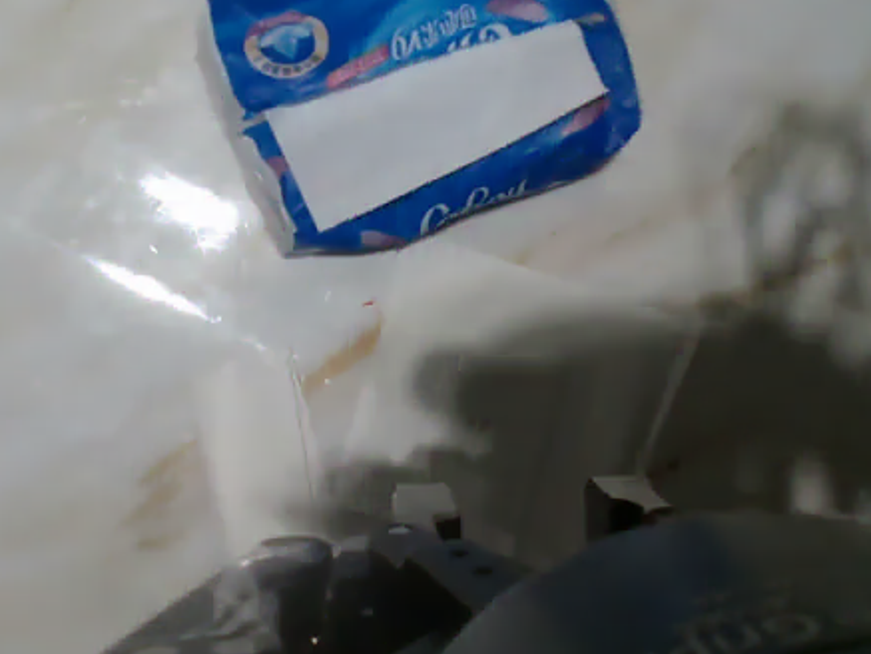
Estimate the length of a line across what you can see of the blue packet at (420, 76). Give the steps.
Physical size: about 15.0 cm
Opposite edges: (235, 142), (611, 10)
Apparent size = sqrt((611 - 235)^2 + (142 - 10)^2) = 398 px
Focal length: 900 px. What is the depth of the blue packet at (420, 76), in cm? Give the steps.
Distance = focal length * physical size / apparent size = 900 * 15.0 / 398 = 33.9 cm
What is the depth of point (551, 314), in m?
0.386
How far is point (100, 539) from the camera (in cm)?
36.6
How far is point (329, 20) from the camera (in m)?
0.330
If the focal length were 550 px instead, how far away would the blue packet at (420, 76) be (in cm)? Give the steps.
Distance = focal length * physical size / apparent size = 550 * 15.0 / 398 = 20.7 cm
